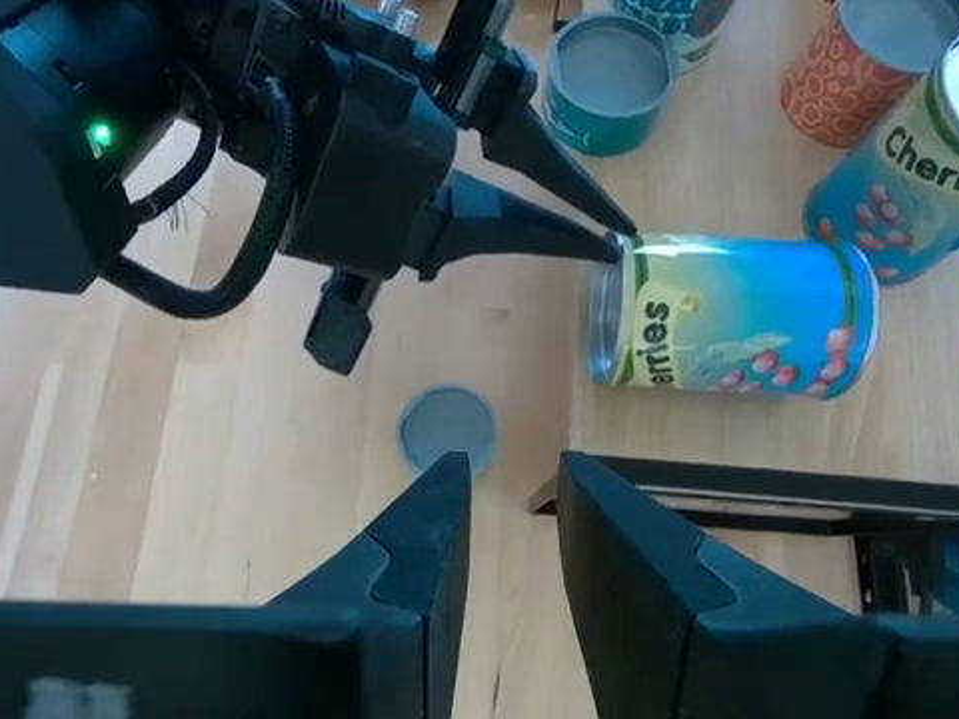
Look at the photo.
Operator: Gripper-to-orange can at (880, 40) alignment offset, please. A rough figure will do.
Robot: 190 millimetres right; 96 millimetres up.
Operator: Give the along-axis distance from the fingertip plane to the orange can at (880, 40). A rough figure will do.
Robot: 237 millimetres.
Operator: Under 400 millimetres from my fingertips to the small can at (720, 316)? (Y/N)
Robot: Y.
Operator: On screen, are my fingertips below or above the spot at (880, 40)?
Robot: Below.
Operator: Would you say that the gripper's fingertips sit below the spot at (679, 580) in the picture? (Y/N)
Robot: N.
